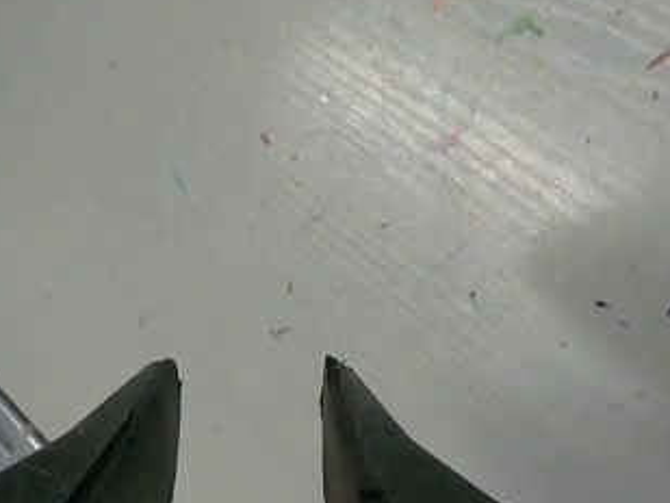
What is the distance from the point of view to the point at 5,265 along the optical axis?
0.321m

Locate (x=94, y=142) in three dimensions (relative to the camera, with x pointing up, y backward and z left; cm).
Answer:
(3.6, -28.1, 8.0)

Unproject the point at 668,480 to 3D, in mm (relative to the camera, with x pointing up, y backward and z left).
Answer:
(-51, -192, -74)

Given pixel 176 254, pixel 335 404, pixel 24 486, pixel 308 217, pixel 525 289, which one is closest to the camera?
pixel 24 486

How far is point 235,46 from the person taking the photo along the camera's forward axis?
0.791ft

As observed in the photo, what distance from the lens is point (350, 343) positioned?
235 millimetres

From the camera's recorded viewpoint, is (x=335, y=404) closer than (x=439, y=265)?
Yes

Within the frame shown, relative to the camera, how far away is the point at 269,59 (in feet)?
0.772

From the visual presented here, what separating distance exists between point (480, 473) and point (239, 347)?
82 mm

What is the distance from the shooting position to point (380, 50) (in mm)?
215

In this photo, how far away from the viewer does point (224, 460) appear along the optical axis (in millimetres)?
270

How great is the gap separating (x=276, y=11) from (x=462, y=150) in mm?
66

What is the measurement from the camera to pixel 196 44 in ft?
0.817

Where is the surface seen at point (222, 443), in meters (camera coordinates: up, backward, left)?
(-0.061, -0.269, 0.036)

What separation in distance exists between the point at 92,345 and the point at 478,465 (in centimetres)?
14.9

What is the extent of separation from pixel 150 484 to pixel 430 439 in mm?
116

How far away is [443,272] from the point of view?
0.706 ft

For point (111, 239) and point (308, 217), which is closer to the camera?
point (308, 217)

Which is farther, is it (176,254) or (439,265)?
(176,254)

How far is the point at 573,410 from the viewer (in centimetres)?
20.2

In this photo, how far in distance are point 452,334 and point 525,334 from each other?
1.9 centimetres

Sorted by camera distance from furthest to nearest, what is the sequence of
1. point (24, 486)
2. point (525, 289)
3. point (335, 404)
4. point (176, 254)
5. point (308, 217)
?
1. point (176, 254)
2. point (308, 217)
3. point (525, 289)
4. point (335, 404)
5. point (24, 486)
